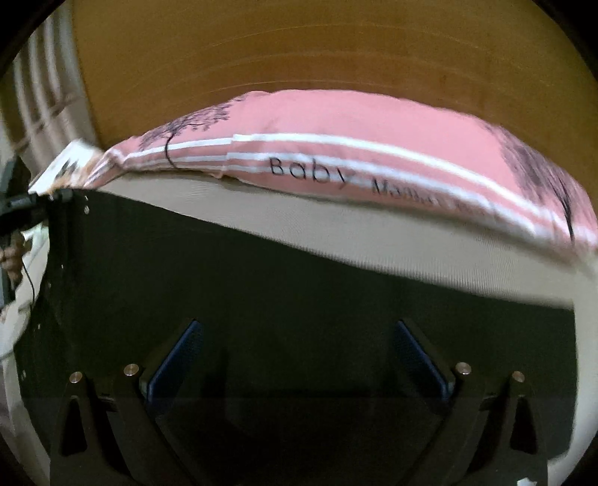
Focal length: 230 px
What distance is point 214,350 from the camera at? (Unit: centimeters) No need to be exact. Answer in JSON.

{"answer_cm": 16}

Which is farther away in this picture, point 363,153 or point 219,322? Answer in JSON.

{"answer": "point 363,153"}

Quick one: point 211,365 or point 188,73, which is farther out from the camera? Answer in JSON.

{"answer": "point 188,73"}

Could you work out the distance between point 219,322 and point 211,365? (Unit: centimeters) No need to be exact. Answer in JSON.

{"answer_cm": 4}

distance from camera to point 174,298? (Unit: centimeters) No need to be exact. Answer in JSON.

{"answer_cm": 19}

